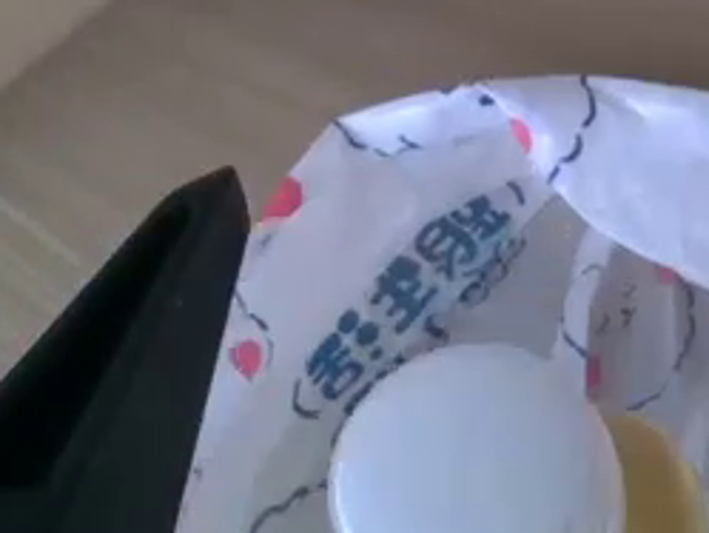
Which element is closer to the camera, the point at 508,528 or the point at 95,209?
the point at 508,528

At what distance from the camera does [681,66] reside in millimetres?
380

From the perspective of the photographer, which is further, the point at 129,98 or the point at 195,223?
the point at 129,98

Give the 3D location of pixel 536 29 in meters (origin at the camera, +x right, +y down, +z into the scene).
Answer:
(0.084, -0.110, 0.421)

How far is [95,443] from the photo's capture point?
0.09 meters

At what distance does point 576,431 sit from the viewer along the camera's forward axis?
121 millimetres

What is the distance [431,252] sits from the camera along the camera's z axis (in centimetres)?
32.5

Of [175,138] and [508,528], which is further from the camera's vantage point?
[175,138]

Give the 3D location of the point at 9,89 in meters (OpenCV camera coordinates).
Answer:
(-0.173, -0.092, 0.516)

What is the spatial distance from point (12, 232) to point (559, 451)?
0.38 m

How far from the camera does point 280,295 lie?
0.29 metres

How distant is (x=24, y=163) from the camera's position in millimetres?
476

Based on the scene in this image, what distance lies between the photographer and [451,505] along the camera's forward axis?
0.11 m

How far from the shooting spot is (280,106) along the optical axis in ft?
1.45

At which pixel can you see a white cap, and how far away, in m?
(474, 480), 0.114 m

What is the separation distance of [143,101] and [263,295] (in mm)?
226

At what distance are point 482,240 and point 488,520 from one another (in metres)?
0.22

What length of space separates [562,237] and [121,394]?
25.2cm
